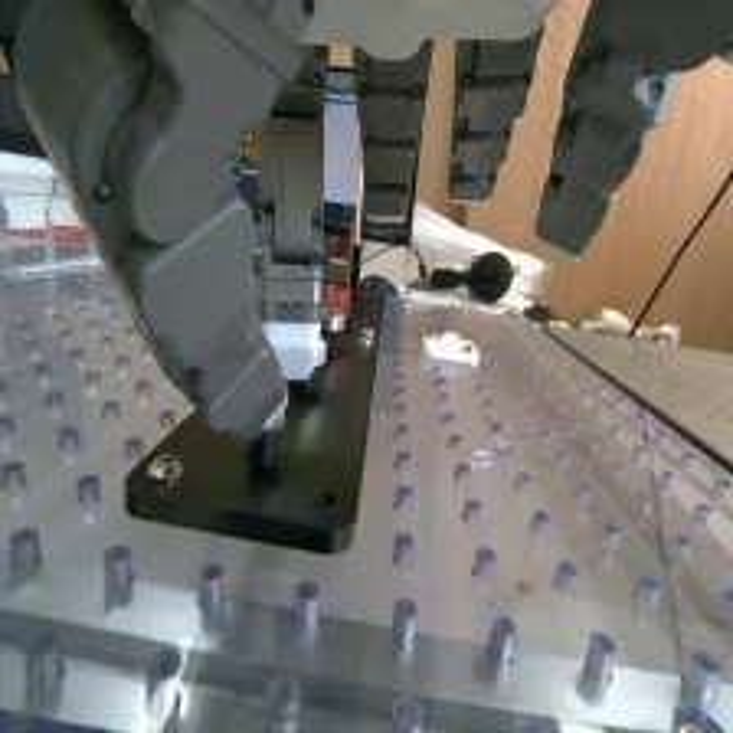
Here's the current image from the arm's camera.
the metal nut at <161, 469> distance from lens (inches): 5.4
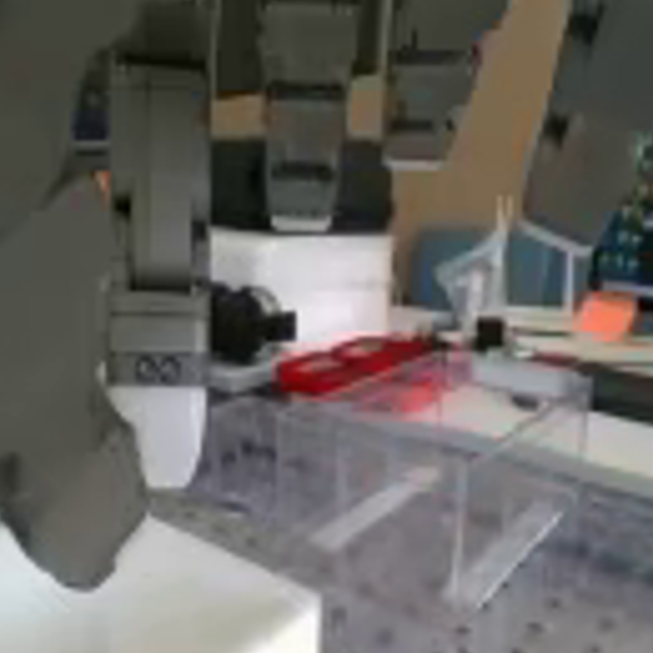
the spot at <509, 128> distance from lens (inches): 114.7
